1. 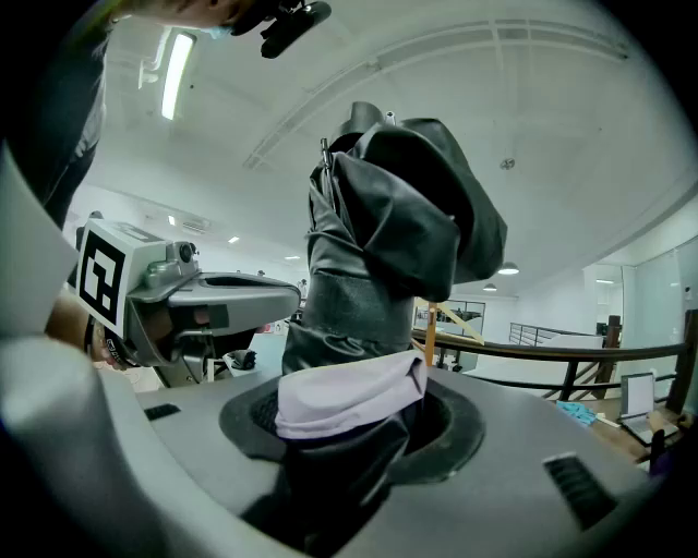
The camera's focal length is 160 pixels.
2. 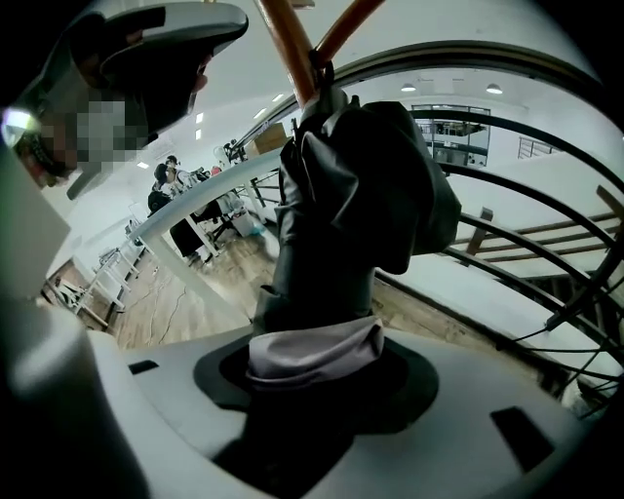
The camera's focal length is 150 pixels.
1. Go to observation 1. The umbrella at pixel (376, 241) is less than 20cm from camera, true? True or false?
True.
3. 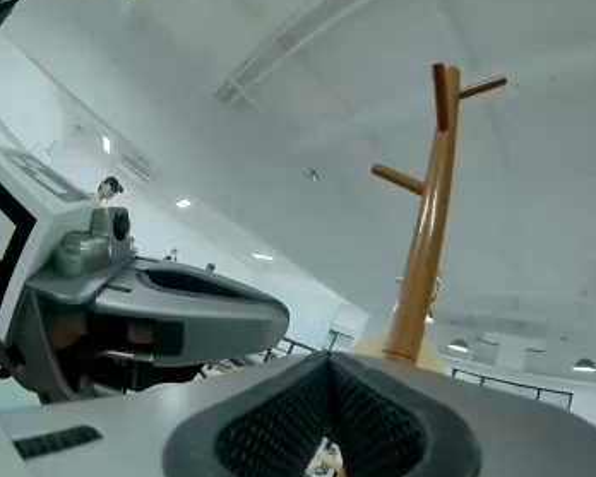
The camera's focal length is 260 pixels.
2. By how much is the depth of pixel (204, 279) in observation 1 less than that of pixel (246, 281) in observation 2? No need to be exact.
95cm.
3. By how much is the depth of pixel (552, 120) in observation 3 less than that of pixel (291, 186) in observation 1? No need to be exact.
168cm.
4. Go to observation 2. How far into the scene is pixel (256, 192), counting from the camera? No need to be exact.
198cm.
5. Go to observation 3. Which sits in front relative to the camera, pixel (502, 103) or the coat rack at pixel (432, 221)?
The coat rack at pixel (432, 221).
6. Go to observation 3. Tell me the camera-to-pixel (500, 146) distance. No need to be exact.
208cm.
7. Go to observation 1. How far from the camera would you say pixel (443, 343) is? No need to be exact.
92cm.
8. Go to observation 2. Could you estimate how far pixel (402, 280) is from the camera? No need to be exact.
71cm.
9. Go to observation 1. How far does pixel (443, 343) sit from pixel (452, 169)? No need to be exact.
110cm.
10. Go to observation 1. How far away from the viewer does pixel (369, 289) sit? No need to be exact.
9cm.
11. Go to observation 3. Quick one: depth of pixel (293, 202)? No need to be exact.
413cm.
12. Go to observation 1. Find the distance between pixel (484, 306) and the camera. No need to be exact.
607cm.
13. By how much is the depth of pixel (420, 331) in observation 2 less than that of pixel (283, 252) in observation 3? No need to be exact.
395cm.
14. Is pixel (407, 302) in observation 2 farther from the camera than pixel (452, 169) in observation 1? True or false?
True.
